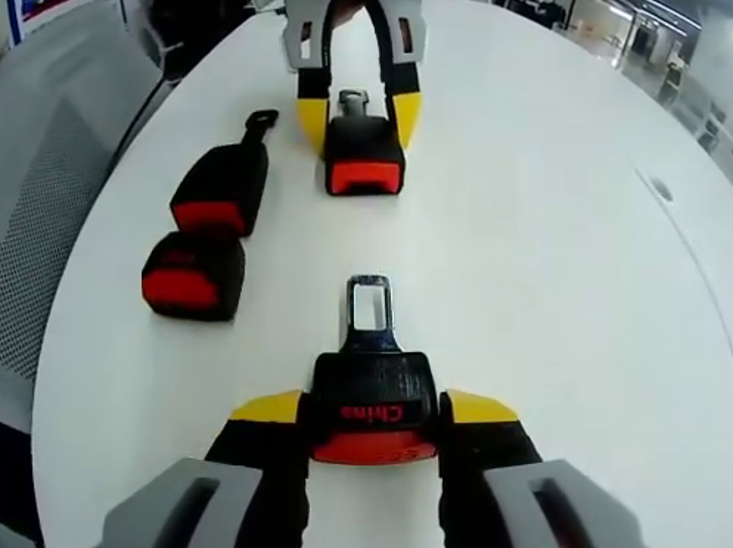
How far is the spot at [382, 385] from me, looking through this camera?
11.5cm
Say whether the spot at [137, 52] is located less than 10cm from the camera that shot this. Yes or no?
No
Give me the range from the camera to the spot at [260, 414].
8.7cm
